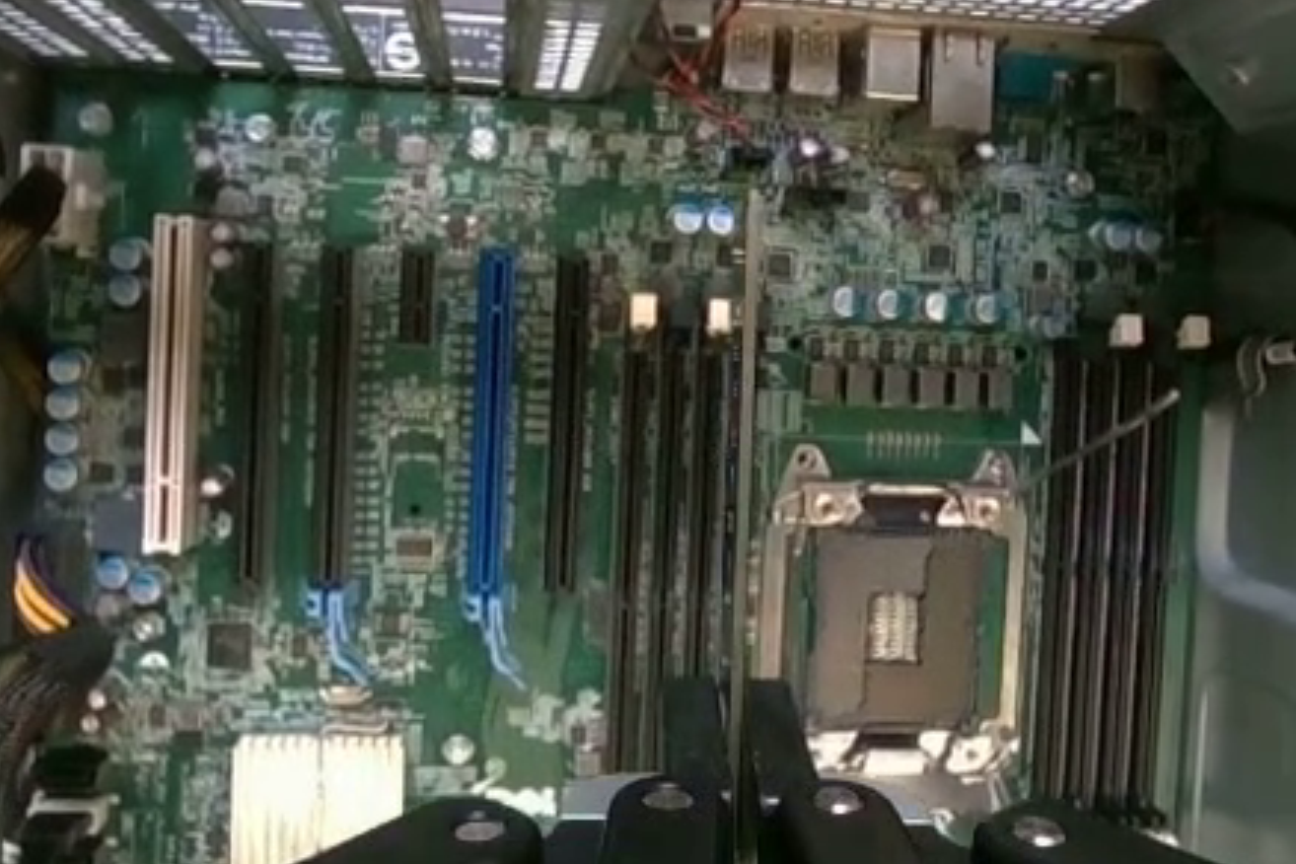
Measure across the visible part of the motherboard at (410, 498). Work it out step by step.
Actual size ≈ 27.2 cm
Endpoints: (42, 510), (1036, 479)
Size in the image = √((1036 - 42)² + (510 - 479)²) = 994 px
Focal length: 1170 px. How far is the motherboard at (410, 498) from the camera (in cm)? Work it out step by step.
Depth = focal length · actual size / size in the image = 1170 · 27.2 / 994 = 32.0 cm
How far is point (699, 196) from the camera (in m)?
0.32
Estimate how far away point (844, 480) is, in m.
0.33
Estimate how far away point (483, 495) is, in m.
0.31
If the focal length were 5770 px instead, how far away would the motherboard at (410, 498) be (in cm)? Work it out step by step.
Depth = focal length · actual size / size in the image = 5770 · 27.2 / 994 = 157.9 cm
